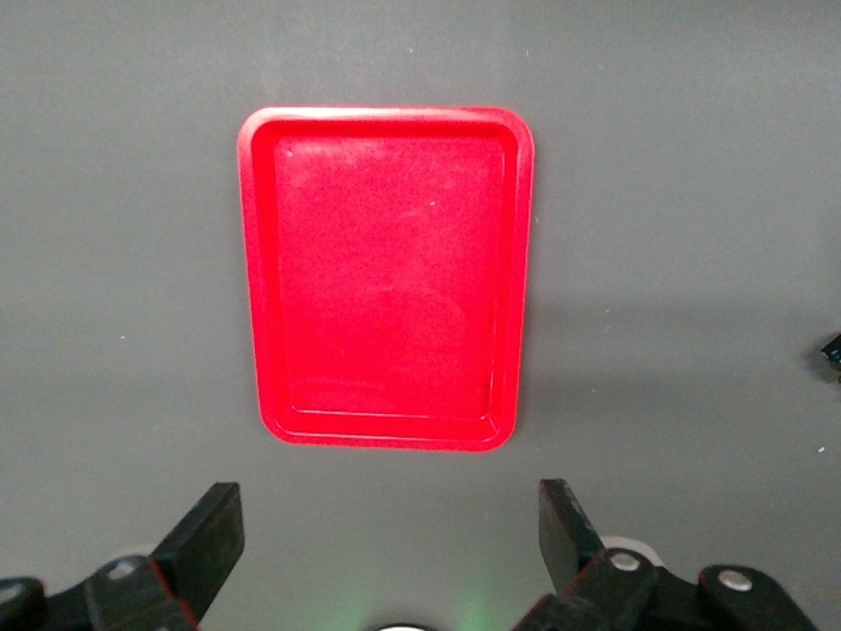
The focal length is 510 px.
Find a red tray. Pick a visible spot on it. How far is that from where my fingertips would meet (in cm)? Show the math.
Where the fingertips would meet: at (392, 513), depth ≈ 16.4 cm
Red tray: at (384, 276), depth ≈ 50.8 cm
Ahead = object depth - fingertip depth = 50.8 - 16.4 = 34.4 cm
Right of the fingertips ≈ -3.0 cm
Down from the fingertips ≈ -10.6 cm
Total distance = sqrt(ahead^2 + right^2 + down^2) = sqrt(34.4^2 + (-3.0)^2 + (-10.6)^2) = 36.1 cm
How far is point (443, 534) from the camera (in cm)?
58.6
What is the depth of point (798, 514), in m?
0.551
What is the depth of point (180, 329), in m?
0.536
